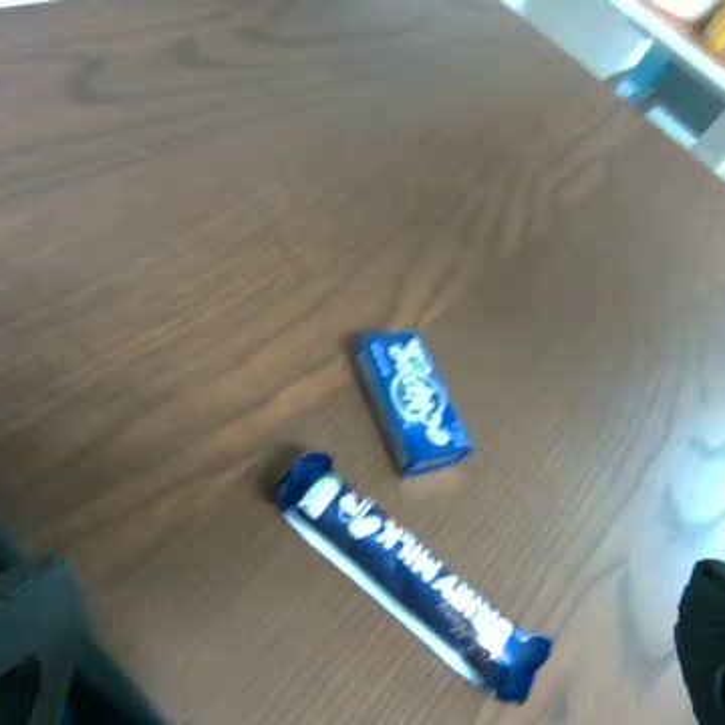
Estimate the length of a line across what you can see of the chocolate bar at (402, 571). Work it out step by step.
Physical size ~ 14.2 cm
Edge pixels: (286, 476), (533, 680)
Size in the image = sqrt((533 - 286)**2 + (680 - 476)**2) = 320 px
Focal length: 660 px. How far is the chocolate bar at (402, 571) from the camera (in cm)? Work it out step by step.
Distance from the camera = focal length * physical size / size in the image = 660 * 14.2 / 320 = 29.3 cm
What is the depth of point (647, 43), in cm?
104.3
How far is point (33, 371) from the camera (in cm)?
30.2
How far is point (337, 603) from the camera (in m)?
0.29
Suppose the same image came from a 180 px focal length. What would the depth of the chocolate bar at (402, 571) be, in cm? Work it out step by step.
Distance from the camera = focal length * physical size / size in the image = 180 * 14.2 / 320 = 8.0 cm
